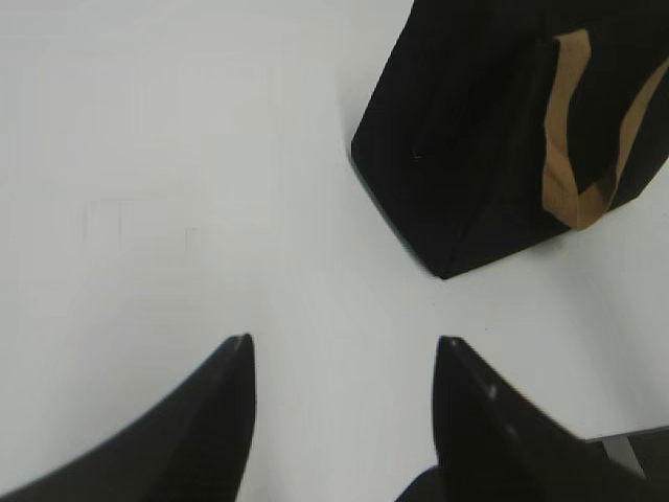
Q1. hey which is further back, the surface at (207, 260) or the surface at (653, 69)
A1. the surface at (207, 260)

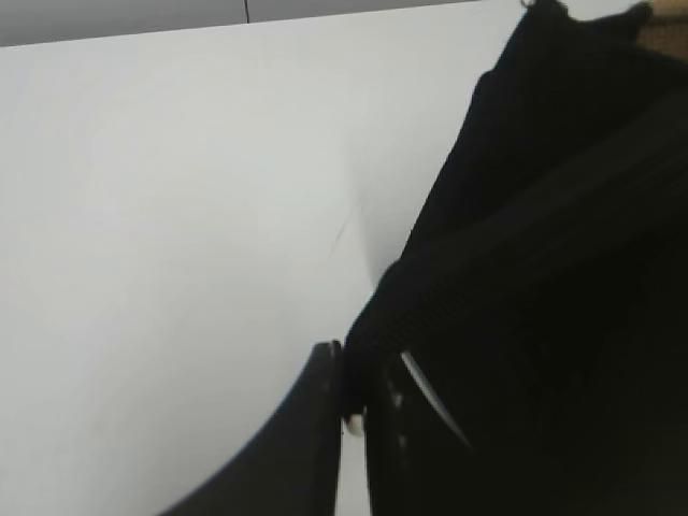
Q2. hey which is further back, the surface at (315, 286) or the surface at (162, 430)
A2. the surface at (315, 286)

